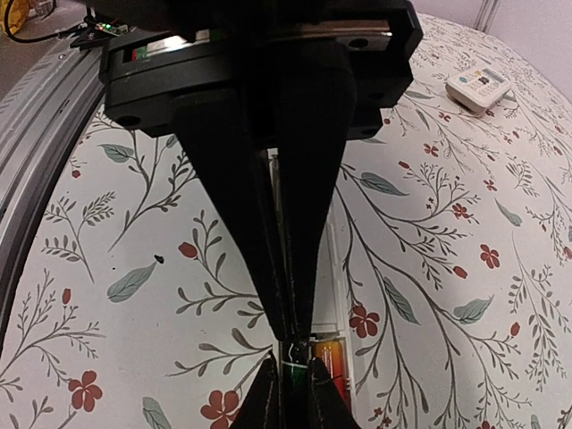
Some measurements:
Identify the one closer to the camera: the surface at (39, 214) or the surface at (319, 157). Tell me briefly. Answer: The nearer one is the surface at (319, 157).
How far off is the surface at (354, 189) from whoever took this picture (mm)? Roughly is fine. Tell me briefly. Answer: 179 millimeters.
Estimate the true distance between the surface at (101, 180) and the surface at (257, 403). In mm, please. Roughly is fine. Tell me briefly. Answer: 164 millimeters or so.
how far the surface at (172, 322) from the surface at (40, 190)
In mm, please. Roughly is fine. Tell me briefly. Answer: About 138 millimeters apart.
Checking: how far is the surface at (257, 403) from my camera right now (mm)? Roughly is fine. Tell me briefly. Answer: 66 millimeters or so.
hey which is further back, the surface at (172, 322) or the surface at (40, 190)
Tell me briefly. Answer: The surface at (40, 190) is further away.
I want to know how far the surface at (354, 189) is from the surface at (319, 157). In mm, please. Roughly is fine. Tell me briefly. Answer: About 109 millimeters, straight-line.
